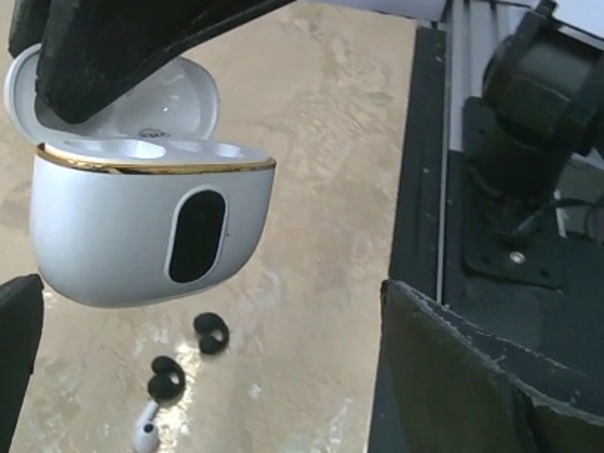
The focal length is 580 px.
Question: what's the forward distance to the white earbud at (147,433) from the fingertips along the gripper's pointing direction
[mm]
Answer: That'd be 37 millimetres.

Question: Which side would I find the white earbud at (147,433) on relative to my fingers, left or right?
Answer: I'd say left.

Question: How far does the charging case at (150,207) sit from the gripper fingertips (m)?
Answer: 0.053 metres, roughly.

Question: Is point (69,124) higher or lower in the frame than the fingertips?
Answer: In the frame, point (69,124) appears higher than the fingertips.

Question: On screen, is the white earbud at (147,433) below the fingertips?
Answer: Yes.

